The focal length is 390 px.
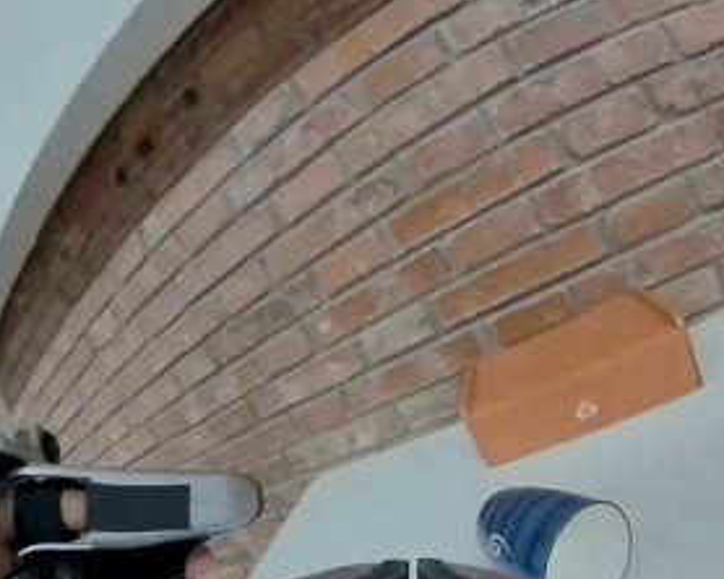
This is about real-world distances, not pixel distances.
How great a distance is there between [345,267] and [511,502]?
387mm

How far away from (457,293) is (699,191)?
0.329 m

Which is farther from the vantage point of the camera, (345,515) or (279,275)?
(279,275)

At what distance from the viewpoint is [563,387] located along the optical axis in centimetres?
34.3

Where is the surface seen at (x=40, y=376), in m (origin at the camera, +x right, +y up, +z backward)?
(-0.871, -0.193, -0.905)

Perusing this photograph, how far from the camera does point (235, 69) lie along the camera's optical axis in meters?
0.546

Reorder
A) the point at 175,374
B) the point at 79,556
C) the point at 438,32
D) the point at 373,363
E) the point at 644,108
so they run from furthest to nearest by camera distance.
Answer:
1. the point at 175,374
2. the point at 373,363
3. the point at 438,32
4. the point at 644,108
5. the point at 79,556

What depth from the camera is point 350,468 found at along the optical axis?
597mm

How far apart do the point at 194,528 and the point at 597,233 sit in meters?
0.490

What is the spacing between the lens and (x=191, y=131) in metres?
0.590

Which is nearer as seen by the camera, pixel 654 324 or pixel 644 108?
pixel 654 324

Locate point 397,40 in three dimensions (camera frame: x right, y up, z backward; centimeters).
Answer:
(3.7, 31.1, -46.9)

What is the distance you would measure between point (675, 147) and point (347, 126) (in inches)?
15.77

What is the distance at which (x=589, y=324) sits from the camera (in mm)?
421

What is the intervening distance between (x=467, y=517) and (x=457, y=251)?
1.038 feet

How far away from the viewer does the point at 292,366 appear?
61.5cm

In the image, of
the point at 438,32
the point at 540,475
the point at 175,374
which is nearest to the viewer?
the point at 540,475

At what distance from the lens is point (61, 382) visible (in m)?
0.867

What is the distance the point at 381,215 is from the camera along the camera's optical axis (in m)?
0.519

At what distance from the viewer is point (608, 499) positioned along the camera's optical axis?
0.252m

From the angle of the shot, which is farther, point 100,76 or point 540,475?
point 100,76

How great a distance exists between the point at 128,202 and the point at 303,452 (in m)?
0.533

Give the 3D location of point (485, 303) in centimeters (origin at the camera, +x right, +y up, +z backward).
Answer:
(15.9, -1.6, -49.5)
